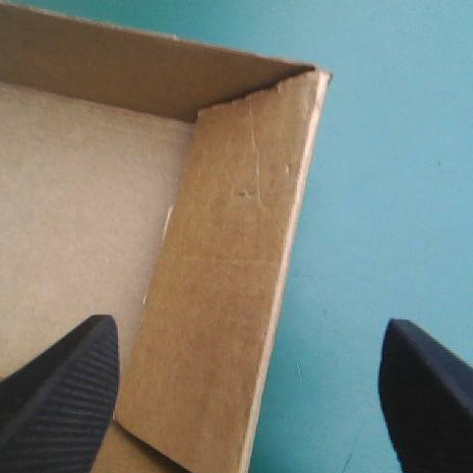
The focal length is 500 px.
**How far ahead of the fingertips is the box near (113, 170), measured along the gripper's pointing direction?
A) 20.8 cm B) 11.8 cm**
A) 20.8 cm

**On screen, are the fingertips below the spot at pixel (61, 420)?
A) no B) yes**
A) no

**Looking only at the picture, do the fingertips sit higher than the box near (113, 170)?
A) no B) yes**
A) no

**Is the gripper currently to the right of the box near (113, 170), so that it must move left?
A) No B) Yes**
B) Yes

